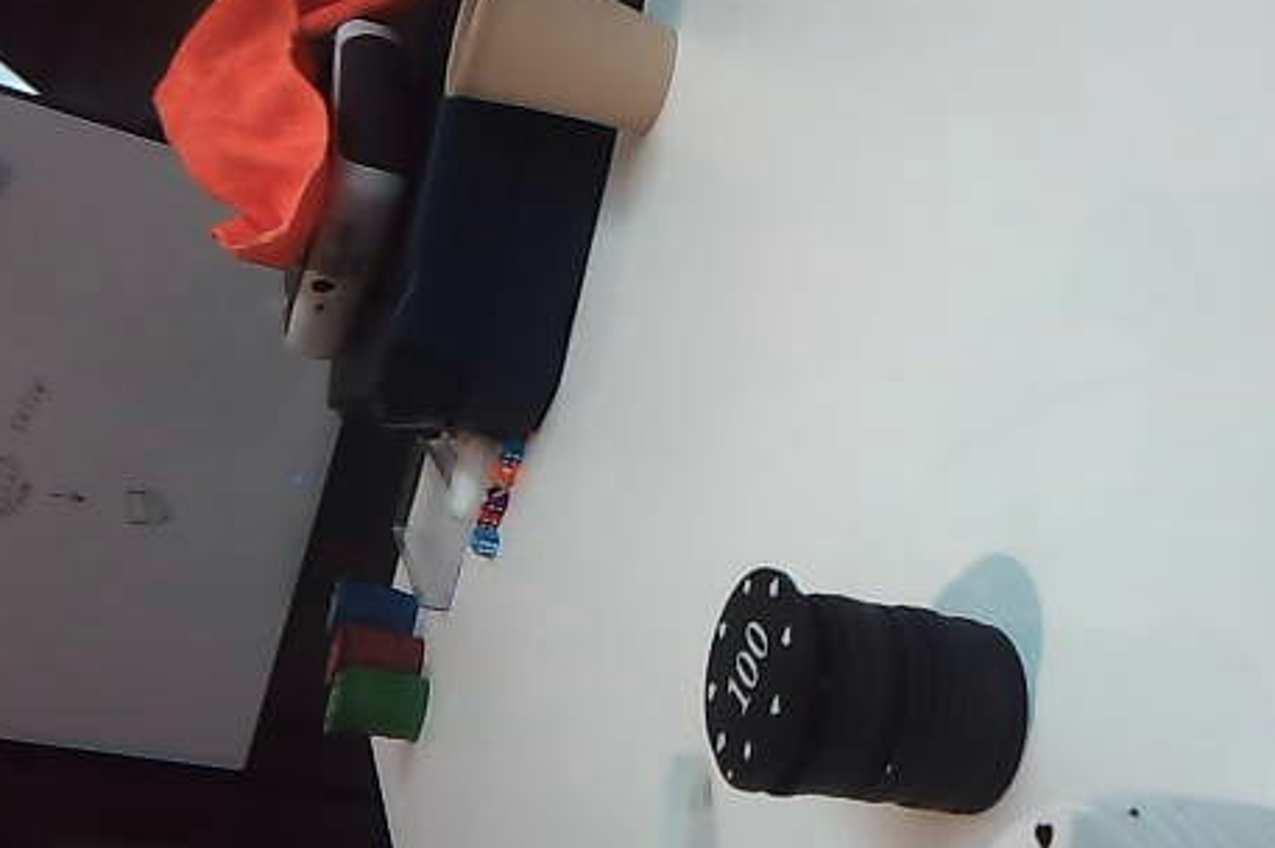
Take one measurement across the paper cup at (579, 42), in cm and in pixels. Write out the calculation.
Real size ≈ 9.7 cm
Edge pixels: (462, 13), (673, 66)
Apparent size = √((673 − 462)² + (66 − 13)²) = 218 px
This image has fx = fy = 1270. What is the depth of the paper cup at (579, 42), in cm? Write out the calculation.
Depth = focal length × real size / apparent size = 1270 × 9.7 / 218 = 56.5 cm
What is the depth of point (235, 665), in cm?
197.8
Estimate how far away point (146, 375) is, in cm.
190.0
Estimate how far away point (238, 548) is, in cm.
195.9
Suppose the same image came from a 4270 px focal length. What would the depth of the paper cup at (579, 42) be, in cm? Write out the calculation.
Depth = focal length × real size / apparent size = 4270 × 9.7 / 218 = 190.0 cm
